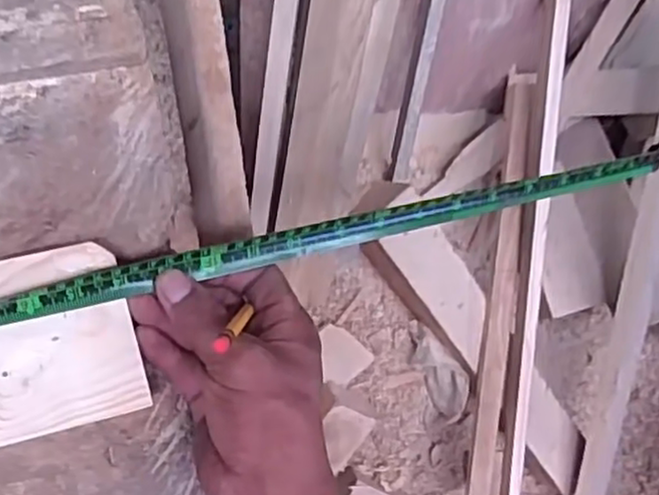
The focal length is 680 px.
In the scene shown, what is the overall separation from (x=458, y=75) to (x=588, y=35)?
0.152m

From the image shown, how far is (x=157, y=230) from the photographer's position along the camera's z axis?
1.285 feet

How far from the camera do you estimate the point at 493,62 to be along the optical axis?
0.989 metres

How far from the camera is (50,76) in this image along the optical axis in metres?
0.377

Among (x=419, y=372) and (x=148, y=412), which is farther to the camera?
(x=419, y=372)

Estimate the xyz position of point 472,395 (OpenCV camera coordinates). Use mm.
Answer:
(199, 221, 1017)

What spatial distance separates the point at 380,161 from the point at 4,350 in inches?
28.27

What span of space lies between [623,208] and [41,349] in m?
0.920

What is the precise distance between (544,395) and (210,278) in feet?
2.674

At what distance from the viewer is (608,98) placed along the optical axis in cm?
100.1

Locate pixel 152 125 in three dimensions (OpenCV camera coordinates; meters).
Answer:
(-0.105, -0.068, 0.399)

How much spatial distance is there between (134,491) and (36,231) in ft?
0.525

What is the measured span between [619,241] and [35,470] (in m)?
0.920

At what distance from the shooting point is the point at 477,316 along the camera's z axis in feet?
3.202

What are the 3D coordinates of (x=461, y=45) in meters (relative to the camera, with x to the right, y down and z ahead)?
(0.144, -0.229, 0.929)

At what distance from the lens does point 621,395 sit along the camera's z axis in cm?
100.8

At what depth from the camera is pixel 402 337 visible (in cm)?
100.2

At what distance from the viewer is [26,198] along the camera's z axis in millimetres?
364

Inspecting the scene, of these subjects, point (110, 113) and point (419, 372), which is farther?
point (419, 372)

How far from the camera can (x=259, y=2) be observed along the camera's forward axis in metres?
0.770
